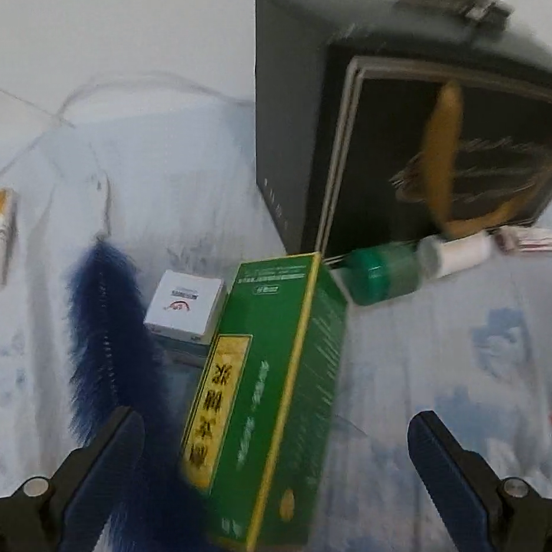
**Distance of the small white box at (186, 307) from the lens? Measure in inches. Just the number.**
7

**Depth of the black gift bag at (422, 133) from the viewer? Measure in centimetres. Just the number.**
16

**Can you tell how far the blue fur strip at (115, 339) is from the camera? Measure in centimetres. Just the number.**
24

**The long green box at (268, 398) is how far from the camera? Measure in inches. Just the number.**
6

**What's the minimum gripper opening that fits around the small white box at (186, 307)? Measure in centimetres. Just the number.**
4

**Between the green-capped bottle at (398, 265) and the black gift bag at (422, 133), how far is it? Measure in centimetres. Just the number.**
9

